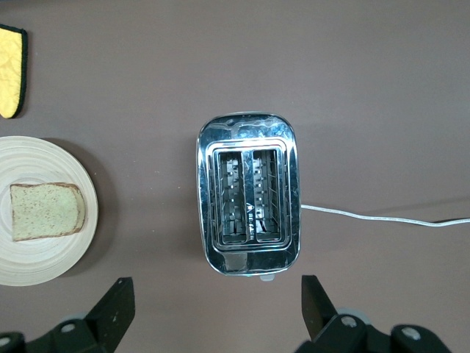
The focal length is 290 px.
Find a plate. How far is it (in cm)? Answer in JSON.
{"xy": [44, 258], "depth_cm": 59.5}
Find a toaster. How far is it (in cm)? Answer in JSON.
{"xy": [248, 194], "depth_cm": 43.3}
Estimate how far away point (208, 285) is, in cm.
62.6
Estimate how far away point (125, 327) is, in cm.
13.7
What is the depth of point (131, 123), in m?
0.602
